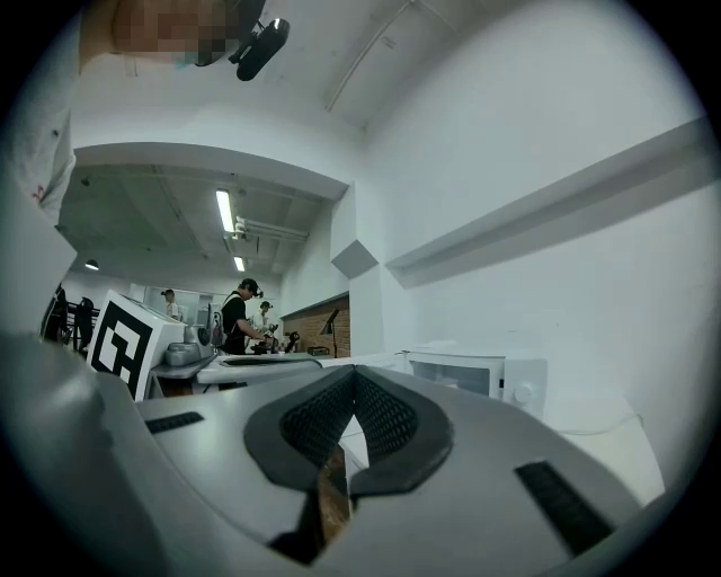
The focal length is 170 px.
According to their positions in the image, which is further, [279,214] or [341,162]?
[279,214]

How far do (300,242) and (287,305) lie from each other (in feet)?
5.753

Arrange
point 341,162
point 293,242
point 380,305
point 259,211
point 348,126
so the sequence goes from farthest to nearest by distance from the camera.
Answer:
1. point 293,242
2. point 259,211
3. point 348,126
4. point 341,162
5. point 380,305

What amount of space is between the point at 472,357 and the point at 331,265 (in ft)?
5.617

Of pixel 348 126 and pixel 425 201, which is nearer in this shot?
pixel 425 201

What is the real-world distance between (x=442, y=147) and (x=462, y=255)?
587mm

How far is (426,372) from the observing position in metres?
0.545

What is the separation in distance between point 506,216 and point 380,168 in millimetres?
1012

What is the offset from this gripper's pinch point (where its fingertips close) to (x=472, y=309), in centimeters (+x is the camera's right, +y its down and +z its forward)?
(52.3, 7.1, 58.9)

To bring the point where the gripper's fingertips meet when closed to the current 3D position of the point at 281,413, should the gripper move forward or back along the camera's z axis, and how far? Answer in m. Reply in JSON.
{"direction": "back", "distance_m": 0.053}

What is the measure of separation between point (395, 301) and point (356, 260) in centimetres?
37.8

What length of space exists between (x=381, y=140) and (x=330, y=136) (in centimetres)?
45.5

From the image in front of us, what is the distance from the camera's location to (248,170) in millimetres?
945

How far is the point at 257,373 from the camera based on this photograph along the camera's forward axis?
0.113m

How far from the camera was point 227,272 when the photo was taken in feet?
16.062

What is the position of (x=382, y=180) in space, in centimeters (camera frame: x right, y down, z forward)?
(16.2, -75.3, 114.3)

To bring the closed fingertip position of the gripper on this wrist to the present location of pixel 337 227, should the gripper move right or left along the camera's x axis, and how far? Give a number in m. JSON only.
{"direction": "left", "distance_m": 0.176}

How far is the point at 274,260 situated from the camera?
488.1cm

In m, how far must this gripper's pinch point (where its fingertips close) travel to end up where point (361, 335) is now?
1.059

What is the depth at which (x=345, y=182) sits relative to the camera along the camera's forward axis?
118.0 cm

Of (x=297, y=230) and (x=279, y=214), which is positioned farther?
(x=297, y=230)

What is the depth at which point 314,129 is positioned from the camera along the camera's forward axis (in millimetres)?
1167

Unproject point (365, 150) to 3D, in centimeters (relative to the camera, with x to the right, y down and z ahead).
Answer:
(4.9, -130.5, 143.0)

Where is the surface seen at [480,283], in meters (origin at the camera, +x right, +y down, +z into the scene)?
(0.543, 0.004, 0.677)

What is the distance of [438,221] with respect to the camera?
0.722 metres

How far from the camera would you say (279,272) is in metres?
5.596

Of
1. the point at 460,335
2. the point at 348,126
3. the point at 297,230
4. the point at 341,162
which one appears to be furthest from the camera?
the point at 297,230
